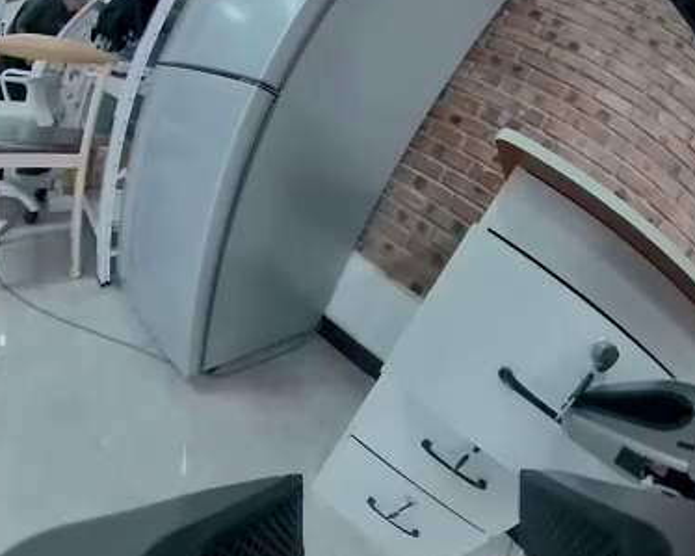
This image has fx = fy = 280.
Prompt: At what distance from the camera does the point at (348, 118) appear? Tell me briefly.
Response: Its depth is about 61.7 centimetres.

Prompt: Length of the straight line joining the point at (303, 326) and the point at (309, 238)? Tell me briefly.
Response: Straight line: 37.8 centimetres.

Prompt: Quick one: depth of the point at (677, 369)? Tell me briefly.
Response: It's 17.1 centimetres away.

